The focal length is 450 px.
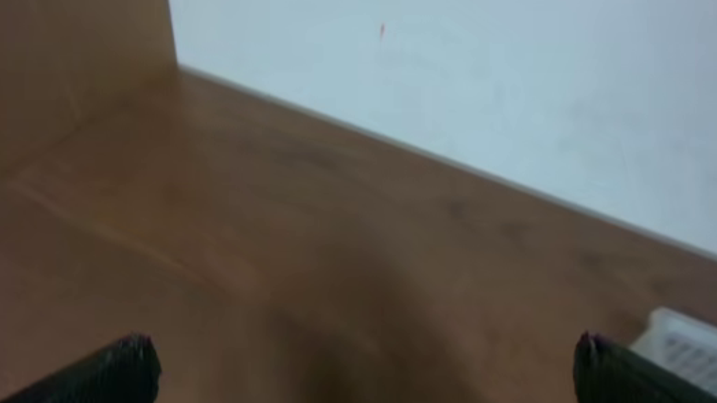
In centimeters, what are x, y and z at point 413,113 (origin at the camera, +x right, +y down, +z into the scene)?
(8.2, -13.2, 66.4)

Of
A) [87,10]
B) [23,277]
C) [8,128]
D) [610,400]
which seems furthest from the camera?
[87,10]

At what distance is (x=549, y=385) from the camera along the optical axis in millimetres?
451

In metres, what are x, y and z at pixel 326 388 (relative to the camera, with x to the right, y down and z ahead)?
(-0.030, 0.176, 0.418)

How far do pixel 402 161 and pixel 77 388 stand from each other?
0.62 m

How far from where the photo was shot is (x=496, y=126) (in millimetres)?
628

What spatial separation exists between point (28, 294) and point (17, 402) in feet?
1.56

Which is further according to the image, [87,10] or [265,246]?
[87,10]

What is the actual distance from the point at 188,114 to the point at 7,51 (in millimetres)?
228

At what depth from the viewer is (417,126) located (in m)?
0.68

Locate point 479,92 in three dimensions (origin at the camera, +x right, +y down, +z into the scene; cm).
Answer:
(16.4, -14.8, 60.4)

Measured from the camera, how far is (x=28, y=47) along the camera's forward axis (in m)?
0.53

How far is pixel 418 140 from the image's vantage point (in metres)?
0.69

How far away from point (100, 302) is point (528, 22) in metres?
0.56

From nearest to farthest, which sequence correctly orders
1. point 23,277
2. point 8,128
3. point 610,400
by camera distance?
point 610,400 < point 23,277 < point 8,128

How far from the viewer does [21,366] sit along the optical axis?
1.288ft

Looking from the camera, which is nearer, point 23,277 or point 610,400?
point 610,400

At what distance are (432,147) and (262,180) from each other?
0.871ft

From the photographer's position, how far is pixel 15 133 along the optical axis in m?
0.55

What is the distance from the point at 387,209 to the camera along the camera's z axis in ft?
1.96

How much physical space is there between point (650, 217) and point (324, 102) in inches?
20.19

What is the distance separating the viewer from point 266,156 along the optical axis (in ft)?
2.09

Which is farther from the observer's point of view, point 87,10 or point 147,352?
point 87,10
